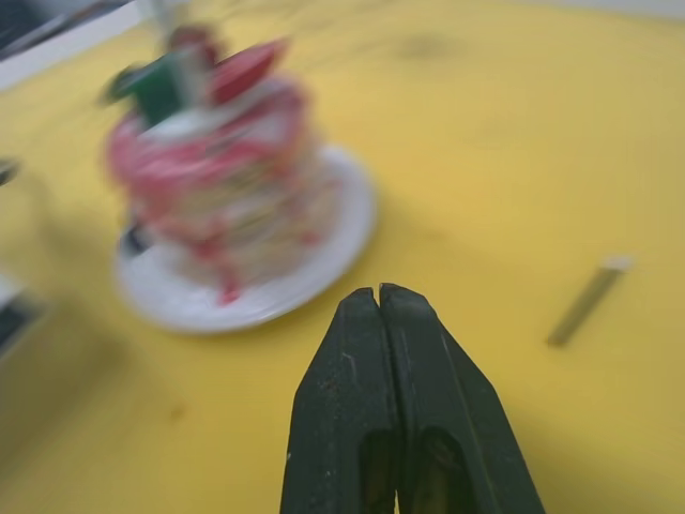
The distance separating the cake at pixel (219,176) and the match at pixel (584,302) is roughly 0.13 m.
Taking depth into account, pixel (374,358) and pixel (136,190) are 0.11 m apart.
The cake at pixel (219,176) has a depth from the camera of 0.13 m.
